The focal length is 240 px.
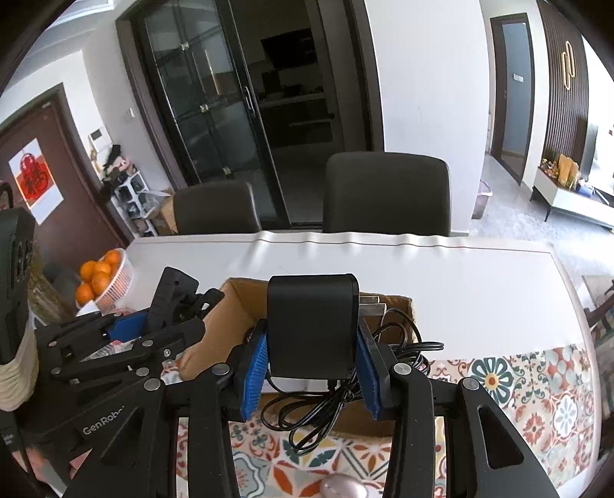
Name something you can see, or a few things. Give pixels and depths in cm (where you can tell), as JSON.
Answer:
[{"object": "black power adapter", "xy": [313, 326], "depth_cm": 10.3}, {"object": "pinkish mouse", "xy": [344, 488]}]

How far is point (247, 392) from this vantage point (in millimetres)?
68

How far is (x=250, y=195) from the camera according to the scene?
62.5 centimetres

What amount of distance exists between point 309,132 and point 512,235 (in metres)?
2.739

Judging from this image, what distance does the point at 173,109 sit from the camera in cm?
121.5

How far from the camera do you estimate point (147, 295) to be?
1.766 feet

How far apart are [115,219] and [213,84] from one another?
1.440m

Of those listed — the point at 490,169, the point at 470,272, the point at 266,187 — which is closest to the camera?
the point at 470,272

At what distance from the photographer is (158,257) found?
65.3 centimetres

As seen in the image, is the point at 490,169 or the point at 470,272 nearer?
the point at 470,272

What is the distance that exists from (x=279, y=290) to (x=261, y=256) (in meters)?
0.463

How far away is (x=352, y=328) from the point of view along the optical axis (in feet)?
0.336

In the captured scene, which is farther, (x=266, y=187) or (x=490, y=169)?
(x=490, y=169)

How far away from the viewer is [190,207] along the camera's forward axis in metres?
0.713

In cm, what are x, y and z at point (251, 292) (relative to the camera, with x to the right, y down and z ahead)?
(-7.7, 3.8, 30.5)

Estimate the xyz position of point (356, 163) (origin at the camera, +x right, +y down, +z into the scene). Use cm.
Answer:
(13.1, -28.7, 62.4)

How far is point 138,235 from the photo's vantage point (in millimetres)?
1786

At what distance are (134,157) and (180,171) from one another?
48.4cm
